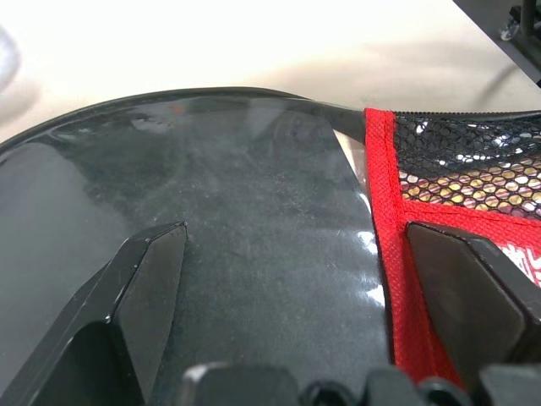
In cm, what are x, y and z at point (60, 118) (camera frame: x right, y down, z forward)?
(-9.2, -3.9, 14.4)

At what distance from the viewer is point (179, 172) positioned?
126 mm

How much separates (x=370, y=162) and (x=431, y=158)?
0.073ft

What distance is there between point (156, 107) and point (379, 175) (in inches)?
3.91

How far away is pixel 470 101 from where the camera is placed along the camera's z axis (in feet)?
0.54

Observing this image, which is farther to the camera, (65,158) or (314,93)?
(314,93)

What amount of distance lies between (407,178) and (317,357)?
0.07 m

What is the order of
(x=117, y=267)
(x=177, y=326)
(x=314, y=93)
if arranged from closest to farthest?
(x=117, y=267) < (x=177, y=326) < (x=314, y=93)

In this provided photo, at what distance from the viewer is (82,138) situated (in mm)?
135

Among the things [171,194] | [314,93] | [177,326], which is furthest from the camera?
[314,93]

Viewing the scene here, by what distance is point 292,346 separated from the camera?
0.09 meters

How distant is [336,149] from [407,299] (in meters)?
0.06

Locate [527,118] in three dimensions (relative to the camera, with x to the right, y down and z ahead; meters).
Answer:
(0.103, -0.035, 0.131)

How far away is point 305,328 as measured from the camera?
9.0 cm

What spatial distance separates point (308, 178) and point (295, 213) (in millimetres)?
17

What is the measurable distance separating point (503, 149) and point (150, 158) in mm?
134

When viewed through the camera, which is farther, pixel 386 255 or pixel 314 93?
pixel 314 93

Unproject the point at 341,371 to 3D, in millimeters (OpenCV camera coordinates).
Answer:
(18, 42, 84)

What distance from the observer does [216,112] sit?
144 mm

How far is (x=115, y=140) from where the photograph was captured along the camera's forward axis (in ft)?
0.44

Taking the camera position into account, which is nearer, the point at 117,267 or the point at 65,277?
the point at 117,267

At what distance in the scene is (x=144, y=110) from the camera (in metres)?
0.15

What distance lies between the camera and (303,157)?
0.420ft
